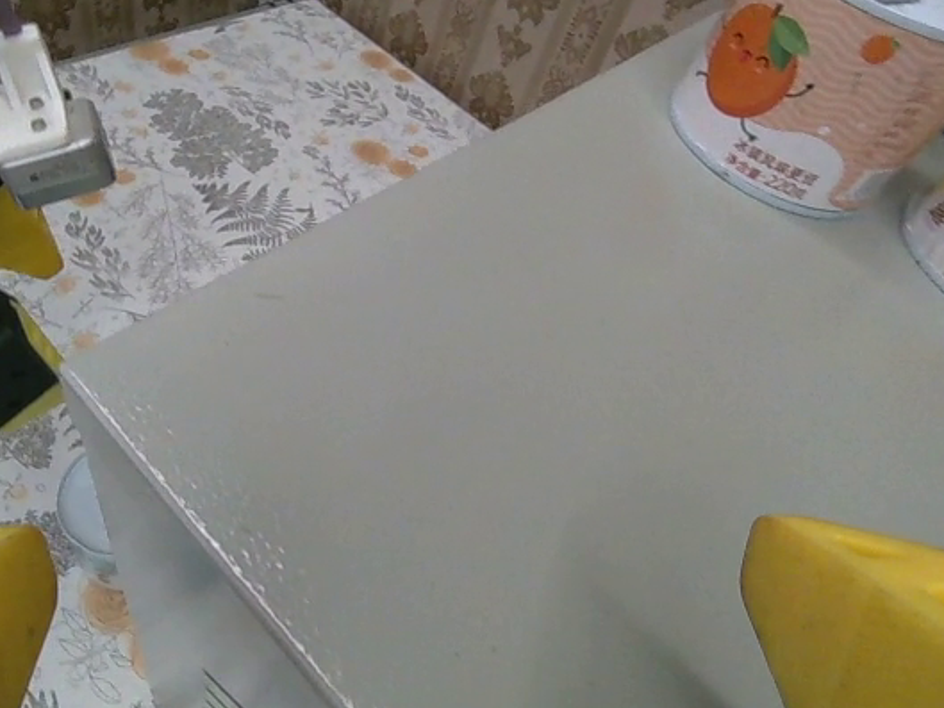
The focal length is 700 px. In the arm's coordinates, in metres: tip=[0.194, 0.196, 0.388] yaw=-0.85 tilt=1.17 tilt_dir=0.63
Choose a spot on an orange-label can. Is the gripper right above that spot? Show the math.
Orange-label can: pixel (805, 57)
Going straight down, the gripper lands at: (363, 616)
Error right in the picture ~ 0.112 m
Error up in the picture ~ 0.136 m
Picture right, in the arm's axes = (cos(yaw), sin(yaw)) = (cos(-0.85), sin(-0.85)) = (0.660, -0.751)
Picture up, in the arm's axes = (-sin(yaw), cos(yaw)) = (0.751, 0.660)
Move = error right * picture right + error up * picture up = 0.112 * (0.660, -0.751) + 0.136 * (0.751, 0.660) = (0.176, 0.006) m
Goal = tip + move = (0.194, 0.196) + (0.176, 0.006) = (0.370, 0.202) m
Length of the move = sqrt(0.176**2 + 0.006**2) = 0.176 m
Lined up (within 0.02 m)? 0.176 >= 0.02, so no
